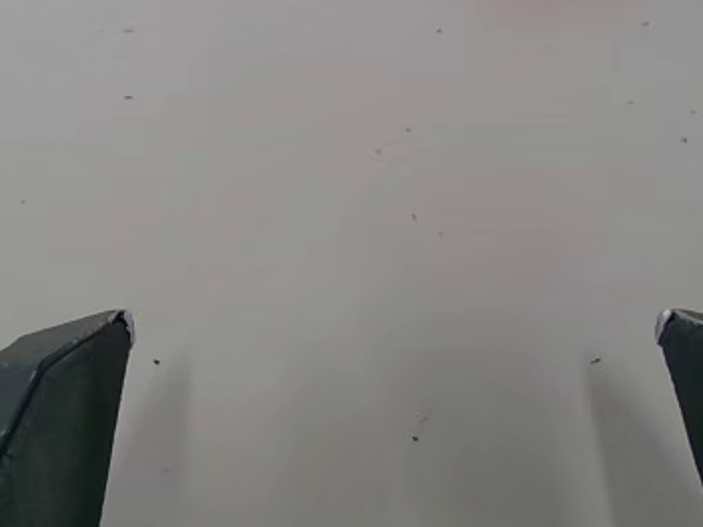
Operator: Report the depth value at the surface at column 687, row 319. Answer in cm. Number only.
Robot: 9.9
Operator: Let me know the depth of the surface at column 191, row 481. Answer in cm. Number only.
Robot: 12.5
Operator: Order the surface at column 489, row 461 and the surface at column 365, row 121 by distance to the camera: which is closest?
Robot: surface at column 489, row 461
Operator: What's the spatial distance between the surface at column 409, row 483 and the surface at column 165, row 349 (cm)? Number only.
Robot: 4.8
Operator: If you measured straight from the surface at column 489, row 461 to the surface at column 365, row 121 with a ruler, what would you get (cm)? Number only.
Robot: 7.8
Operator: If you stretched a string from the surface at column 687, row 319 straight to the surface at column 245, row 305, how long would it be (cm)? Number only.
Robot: 7.5
